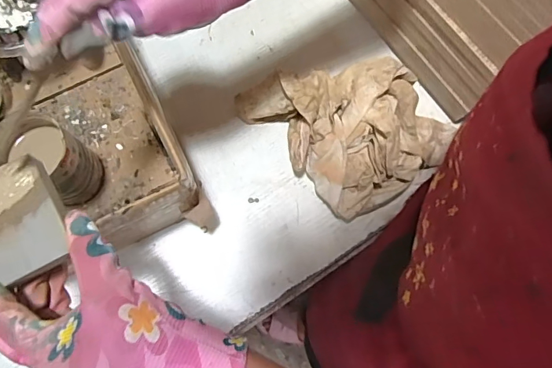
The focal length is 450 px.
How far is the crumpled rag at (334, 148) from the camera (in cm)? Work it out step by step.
Endpoints: (276, 72), (397, 197)
Actual size ~ 17.6 cm
Size in the image = sqrt((397 - 276)**2 + (197 - 72)**2) = 174 px
Depth = focal length * actual size / size in the image = 450 * 17.6 / 174 = 45.5 cm
